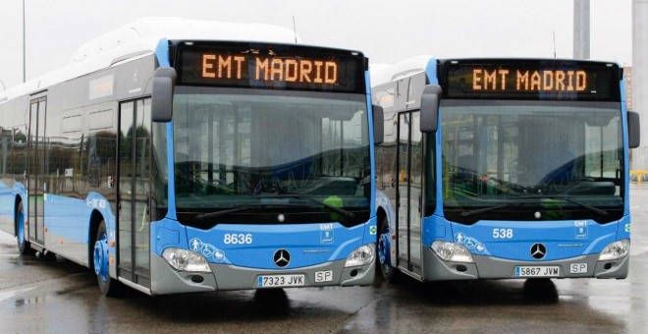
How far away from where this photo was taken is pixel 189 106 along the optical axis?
408 inches

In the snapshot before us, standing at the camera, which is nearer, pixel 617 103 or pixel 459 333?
pixel 459 333

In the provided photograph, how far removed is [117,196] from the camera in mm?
11797

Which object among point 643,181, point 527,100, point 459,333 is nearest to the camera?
point 459,333

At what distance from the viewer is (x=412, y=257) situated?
12.7 m

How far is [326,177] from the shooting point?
35.2 feet

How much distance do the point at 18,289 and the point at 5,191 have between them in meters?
5.90

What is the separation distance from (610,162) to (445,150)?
1.81 metres

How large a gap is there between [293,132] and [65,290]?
4527 mm

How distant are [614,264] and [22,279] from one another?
308 inches

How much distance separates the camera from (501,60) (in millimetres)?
12086

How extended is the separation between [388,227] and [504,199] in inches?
96.8

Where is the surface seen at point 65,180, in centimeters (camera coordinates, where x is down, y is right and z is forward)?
(17, -337, 1436)

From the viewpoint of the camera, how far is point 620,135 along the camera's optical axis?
12039 millimetres

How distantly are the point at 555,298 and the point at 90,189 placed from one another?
5560 mm

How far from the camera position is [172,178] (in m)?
10.3

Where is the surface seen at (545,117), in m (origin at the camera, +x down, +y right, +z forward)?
(-0.54, 2.40, 11.95)

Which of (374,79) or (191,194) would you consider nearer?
(191,194)

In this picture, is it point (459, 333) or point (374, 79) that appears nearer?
point (459, 333)

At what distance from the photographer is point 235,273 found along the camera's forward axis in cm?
1049

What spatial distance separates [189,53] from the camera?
10.5 m

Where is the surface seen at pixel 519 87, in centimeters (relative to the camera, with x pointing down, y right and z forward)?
(-86, 213, 1202)

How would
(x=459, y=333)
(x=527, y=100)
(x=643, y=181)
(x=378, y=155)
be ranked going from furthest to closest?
1. (x=643, y=181)
2. (x=378, y=155)
3. (x=527, y=100)
4. (x=459, y=333)
